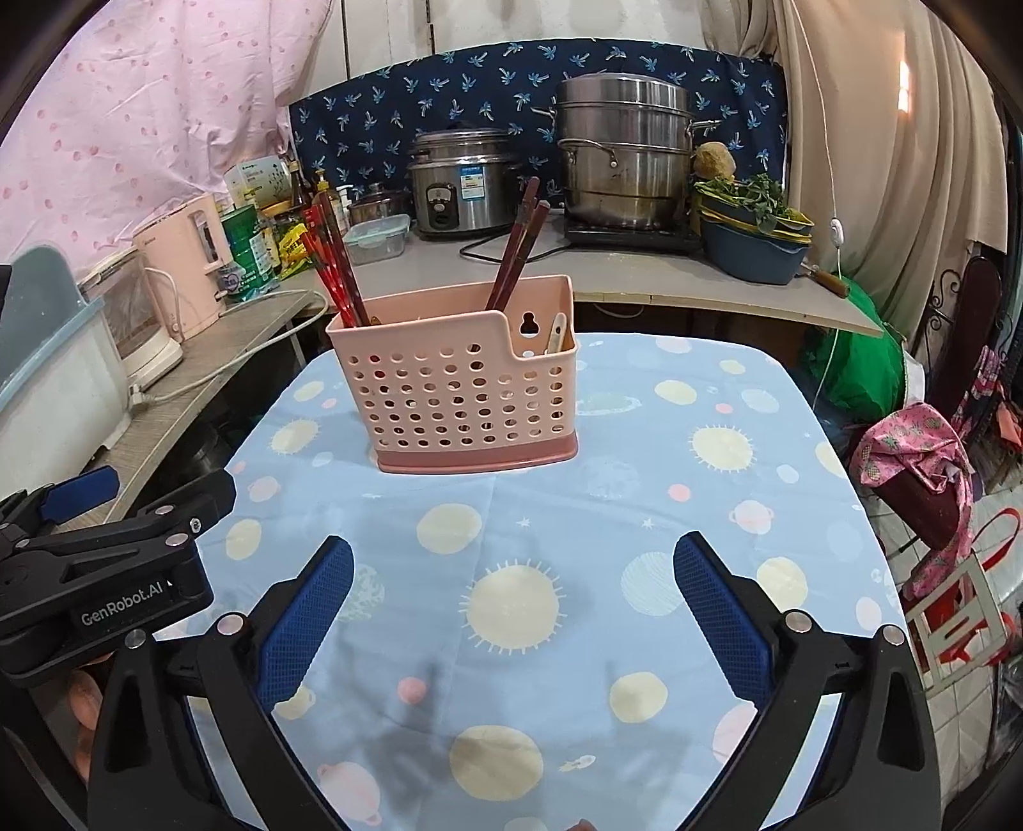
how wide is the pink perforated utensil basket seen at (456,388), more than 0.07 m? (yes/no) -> Yes
